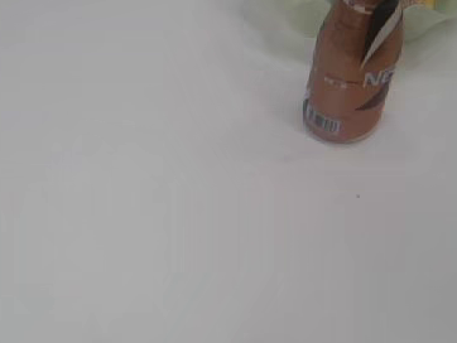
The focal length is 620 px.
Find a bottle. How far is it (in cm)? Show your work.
Pixel: (360, 40)
Edge pixels: (320, 33), (400, 52)
Apparent size = sqrt((400 - 320)^2 + (52 - 33)^2) = 82 px
Physical size ≈ 5.5 cm
Distance = focal length * physical size / apparent size = 620 * 5.5 / 82 = 41.6 cm
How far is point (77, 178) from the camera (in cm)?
47.5
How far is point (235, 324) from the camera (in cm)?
39.5
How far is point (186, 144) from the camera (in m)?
0.491
